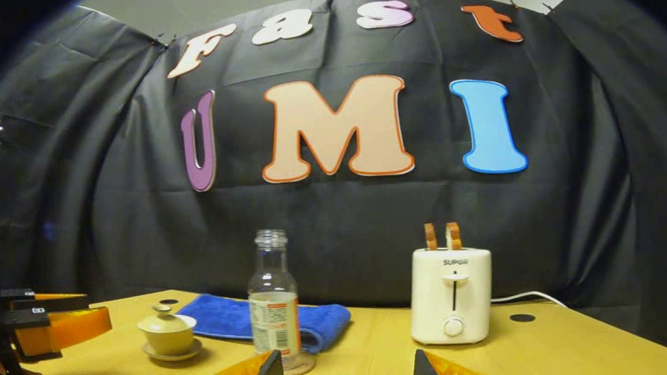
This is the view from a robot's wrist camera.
shallower of the surface at [411, 349] and the surface at [244, 181] = the surface at [411, 349]
nearer item, the surface at [481, 228] vs the surface at [212, 286] = the surface at [481, 228]
depth separation the surface at [308, 331] to the surface at [209, 83] = 49 cm
the surface at [308, 331] → the surface at [212, 286] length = 50 cm
